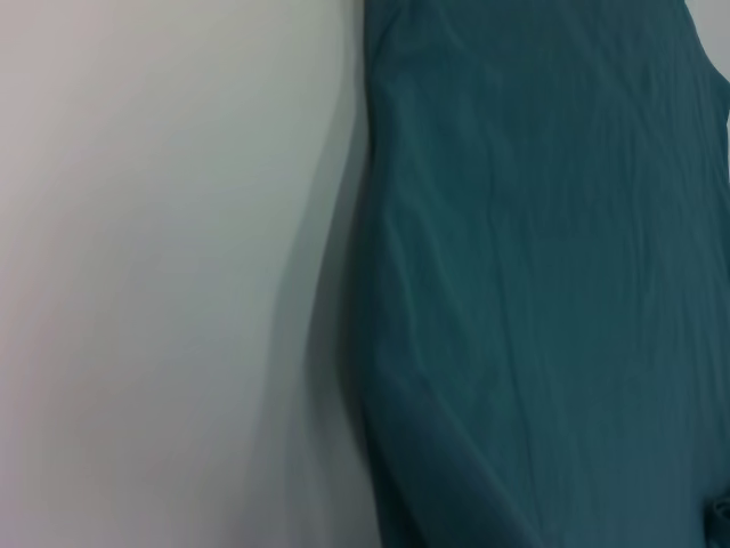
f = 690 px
What distance is the spot at (665, 56) from the camera at? 0.56 m
From this vantage point, how far off is the spot at (37, 362)? 0.13 m
At what distance from the camera does the spot at (621, 388) appear? 0.36 m
What's the distance from my viewpoint to the spot at (351, 307)? 0.21 m
Next: the spot at (308, 426) or the spot at (687, 236), which is closer to the camera? the spot at (308, 426)
distance camera the spot at (248, 462) 0.17 m
